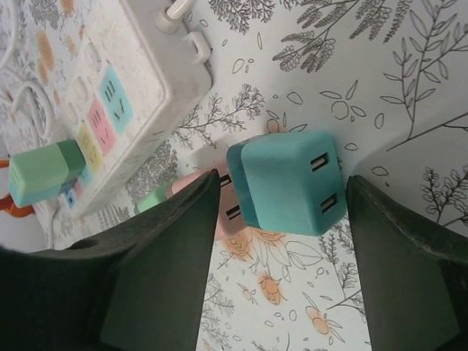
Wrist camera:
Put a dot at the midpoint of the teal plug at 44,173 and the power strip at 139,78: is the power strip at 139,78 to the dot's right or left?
right
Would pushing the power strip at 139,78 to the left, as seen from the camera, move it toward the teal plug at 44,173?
yes
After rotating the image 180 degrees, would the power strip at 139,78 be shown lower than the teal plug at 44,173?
yes
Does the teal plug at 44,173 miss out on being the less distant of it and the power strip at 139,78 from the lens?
yes
